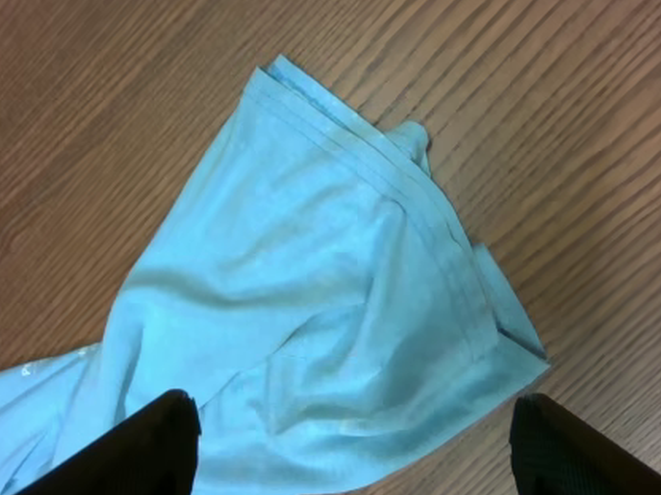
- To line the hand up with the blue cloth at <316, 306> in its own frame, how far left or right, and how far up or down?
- 0.8 inches left, 3.5 inches down
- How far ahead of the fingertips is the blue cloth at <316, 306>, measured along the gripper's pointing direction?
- about 6.9 inches
